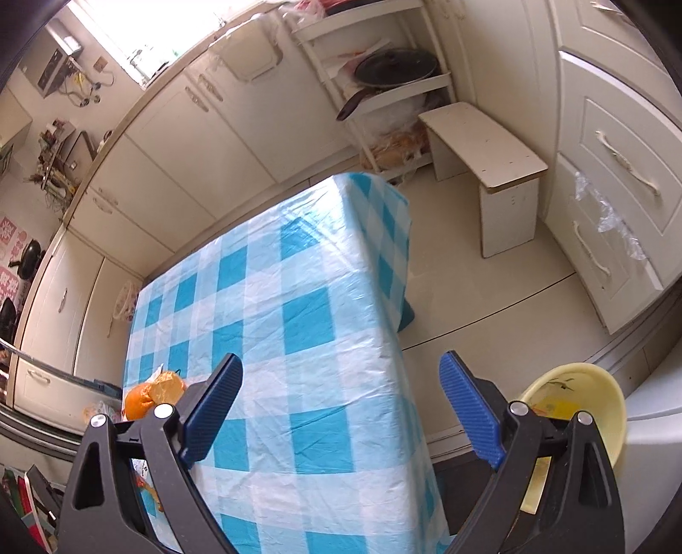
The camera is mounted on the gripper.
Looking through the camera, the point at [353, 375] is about 20.1 cm away.
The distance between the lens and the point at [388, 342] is 20.8 cm.
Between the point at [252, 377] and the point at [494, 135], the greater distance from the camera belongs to the point at [494, 135].
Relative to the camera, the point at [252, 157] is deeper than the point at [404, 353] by 31.8 cm.
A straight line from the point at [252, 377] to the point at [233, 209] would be 108.3 cm long.
